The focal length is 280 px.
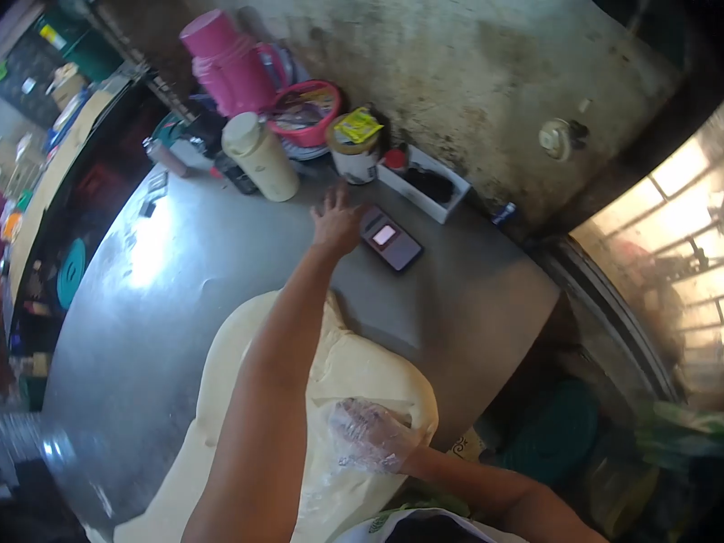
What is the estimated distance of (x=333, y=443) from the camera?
0.438 metres

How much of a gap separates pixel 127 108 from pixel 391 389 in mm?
2127

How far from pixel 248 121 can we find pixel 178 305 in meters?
0.469

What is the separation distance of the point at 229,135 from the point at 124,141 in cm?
155.9

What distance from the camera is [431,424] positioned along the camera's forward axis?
1.465 feet

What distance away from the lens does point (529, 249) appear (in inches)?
21.22

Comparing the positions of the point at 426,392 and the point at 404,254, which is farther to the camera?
the point at 404,254

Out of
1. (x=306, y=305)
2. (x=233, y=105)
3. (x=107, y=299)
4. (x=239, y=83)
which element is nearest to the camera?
(x=306, y=305)

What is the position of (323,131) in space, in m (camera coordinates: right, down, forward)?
(-0.074, -0.285, 0.512)

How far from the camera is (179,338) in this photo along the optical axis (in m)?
0.560

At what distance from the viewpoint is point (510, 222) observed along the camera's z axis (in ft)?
1.741

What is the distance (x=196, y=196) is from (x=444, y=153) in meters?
0.636

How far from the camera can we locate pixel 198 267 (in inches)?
23.56

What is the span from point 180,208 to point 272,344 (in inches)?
23.48

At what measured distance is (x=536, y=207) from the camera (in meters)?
0.439

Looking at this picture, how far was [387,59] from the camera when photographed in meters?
0.374

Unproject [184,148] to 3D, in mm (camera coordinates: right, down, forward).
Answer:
(-526, -377, 651)

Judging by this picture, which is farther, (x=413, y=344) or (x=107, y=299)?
(x=107, y=299)

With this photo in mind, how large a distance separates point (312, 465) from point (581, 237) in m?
0.717

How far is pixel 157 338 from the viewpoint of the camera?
22.19 inches

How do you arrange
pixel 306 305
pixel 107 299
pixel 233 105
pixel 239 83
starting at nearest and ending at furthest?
pixel 306 305 → pixel 239 83 → pixel 233 105 → pixel 107 299

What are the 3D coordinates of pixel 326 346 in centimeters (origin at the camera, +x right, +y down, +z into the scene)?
(-6.7, 14.2, 51.2)
